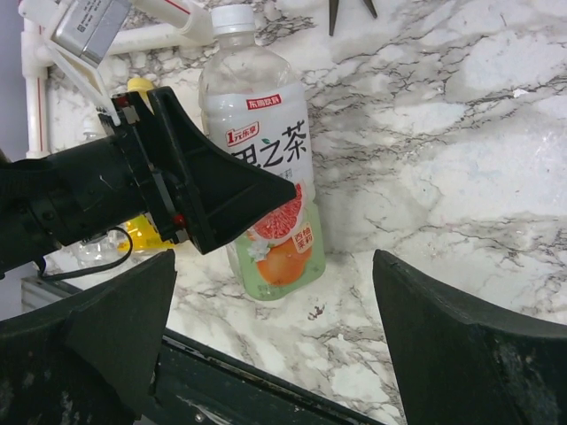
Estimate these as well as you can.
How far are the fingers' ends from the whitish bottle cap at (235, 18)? 17.4 centimetres
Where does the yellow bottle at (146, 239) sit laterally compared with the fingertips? Left: 14.8 centimetres
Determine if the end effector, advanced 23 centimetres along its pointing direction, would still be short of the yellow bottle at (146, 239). No
